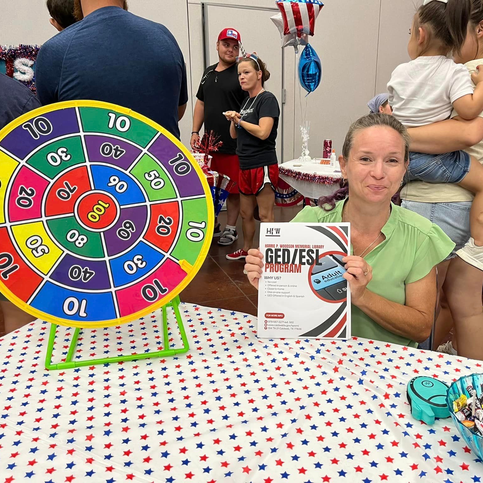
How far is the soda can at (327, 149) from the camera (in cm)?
413.7
